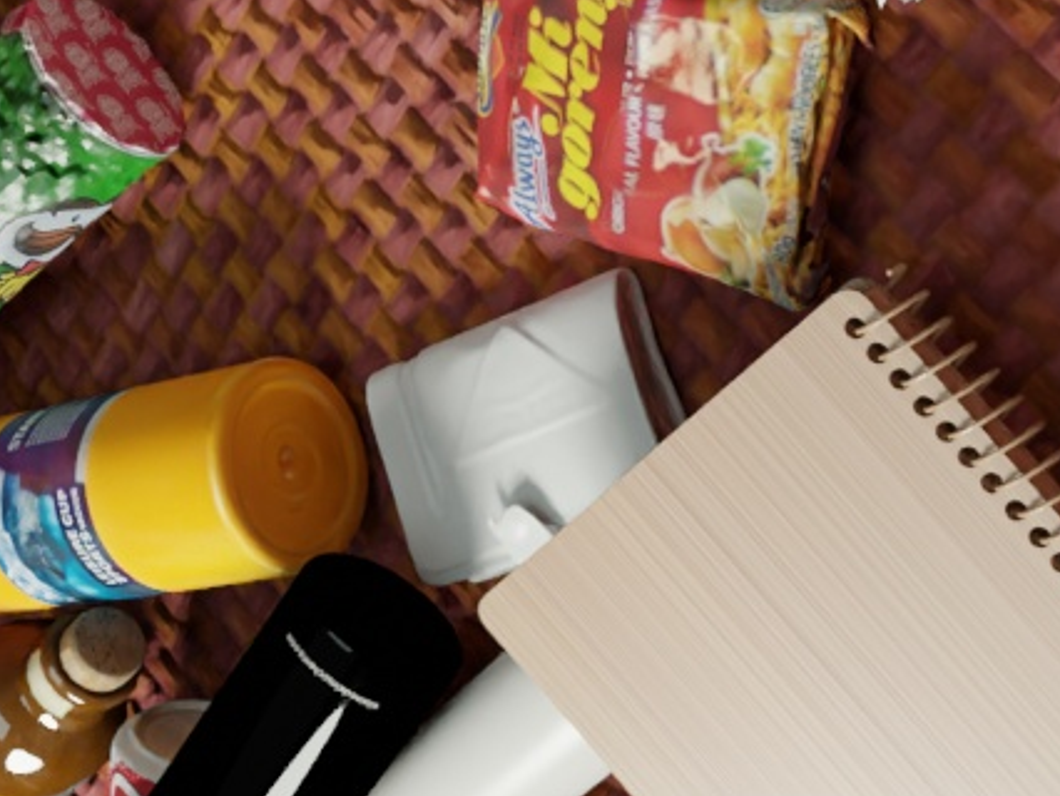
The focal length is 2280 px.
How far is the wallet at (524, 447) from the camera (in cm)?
74.6
